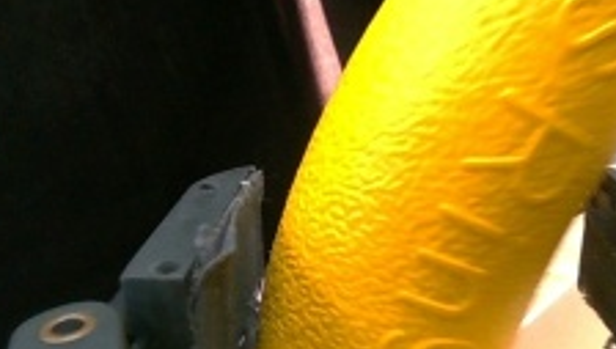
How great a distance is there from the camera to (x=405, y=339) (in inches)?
2.81

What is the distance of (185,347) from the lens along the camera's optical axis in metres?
0.074

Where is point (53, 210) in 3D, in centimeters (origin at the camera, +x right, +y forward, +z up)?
(-43.3, 107.6, -6.2)

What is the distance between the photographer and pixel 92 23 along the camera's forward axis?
3.497ft

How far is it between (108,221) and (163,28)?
1.216 ft

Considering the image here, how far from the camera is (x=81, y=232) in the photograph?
3.634ft

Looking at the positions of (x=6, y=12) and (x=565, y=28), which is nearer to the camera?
(x=565, y=28)

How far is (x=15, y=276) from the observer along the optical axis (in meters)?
1.056

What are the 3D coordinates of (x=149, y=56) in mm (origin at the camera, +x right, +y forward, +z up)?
(-288, 1140, 218)

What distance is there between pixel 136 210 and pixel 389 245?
3.735 ft

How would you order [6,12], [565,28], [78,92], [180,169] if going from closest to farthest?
[565,28]
[6,12]
[78,92]
[180,169]

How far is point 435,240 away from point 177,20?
1168 mm

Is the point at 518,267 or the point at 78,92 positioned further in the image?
the point at 78,92

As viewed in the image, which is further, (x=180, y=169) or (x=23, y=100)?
(x=180, y=169)

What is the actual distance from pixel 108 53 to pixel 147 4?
118mm

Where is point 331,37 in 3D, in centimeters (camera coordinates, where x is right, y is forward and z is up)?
(6.1, 146.7, 33.6)

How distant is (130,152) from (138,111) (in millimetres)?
78

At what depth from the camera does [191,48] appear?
1.195 meters

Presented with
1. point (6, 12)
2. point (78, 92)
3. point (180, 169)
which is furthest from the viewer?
point (180, 169)

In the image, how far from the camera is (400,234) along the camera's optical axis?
0.069 metres

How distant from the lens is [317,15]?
4.685ft

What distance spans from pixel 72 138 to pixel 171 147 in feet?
0.598

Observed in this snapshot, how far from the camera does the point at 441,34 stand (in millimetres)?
73
